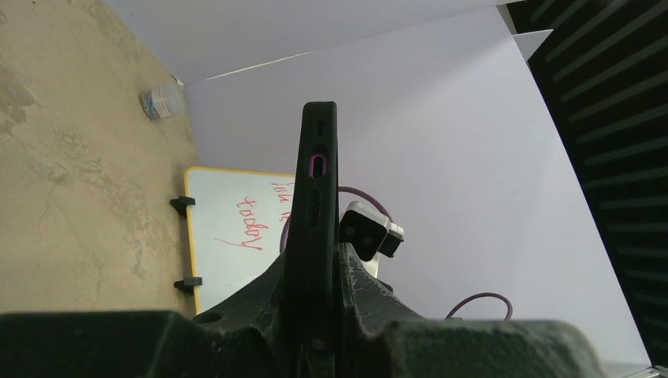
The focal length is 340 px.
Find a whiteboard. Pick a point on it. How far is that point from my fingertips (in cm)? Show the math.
Where the fingertips would meet: pixel (321, 249), depth ≈ 14.8 cm
Whiteboard: pixel (239, 212), depth ≈ 66.8 cm
Forward = object depth - fingertip depth = 66.8 - 14.8 = 52.0 cm
Right of the fingertips ≈ -18.8 cm
Down from the fingertips ≈ 1.4 cm
Total distance = sqrt(forward^2 + right^2 + down^2) = sqrt(52.0^2 + (-18.8)^2 + 1.4^2) = 55.3 cm
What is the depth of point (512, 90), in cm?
90.9
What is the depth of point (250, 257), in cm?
63.0
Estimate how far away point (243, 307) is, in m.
0.077
